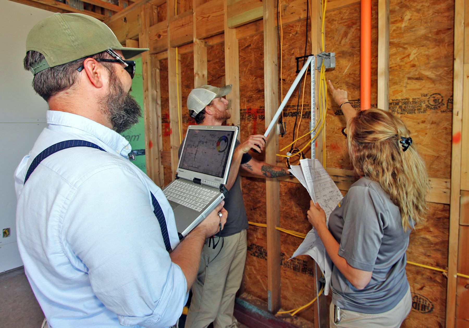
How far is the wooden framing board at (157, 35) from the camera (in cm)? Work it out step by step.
Endpoints: (158, 23), (157, 52)
True span ≈ 32.1 cm
Span in pixels = √((158 - 157)² + (52 - 23)²) = 29 px
Focal length ≈ 270 px
Depth = focal length · true span / span in pixels = 270 · 32.1 / 29 = 298.9 cm
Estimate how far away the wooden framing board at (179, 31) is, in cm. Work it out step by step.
Endpoints: (191, 11), (171, 46)
True span ≈ 40.4 cm
Span in pixels = √((191 - 171)² + (46 - 11)²) = 40 px
Depth = focal length · true span / span in pixels = 270 · 40.4 / 40 = 272.7 cm
